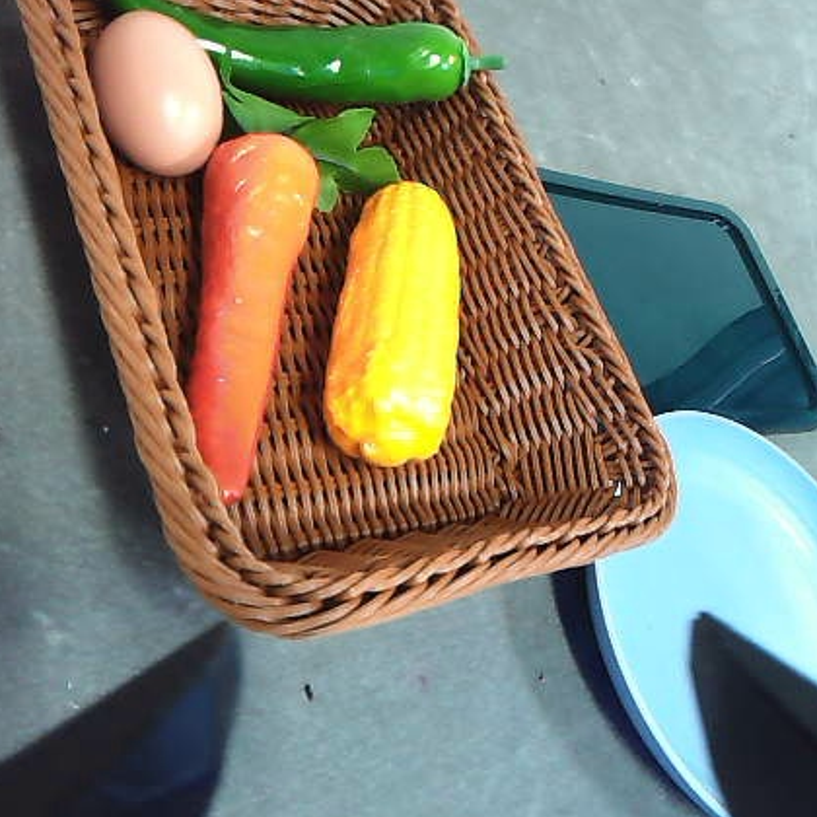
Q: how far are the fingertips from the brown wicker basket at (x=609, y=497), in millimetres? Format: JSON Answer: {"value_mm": 216}
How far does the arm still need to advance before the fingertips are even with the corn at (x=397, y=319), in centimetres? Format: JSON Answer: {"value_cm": 19.5}
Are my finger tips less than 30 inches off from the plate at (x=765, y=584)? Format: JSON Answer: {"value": true}
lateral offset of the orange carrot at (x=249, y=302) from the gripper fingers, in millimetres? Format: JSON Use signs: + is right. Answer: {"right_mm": -74}
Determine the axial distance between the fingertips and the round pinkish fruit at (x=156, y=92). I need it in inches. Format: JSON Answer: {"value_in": 8.8}
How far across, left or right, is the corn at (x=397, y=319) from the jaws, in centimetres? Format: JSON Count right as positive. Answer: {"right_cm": -2.5}
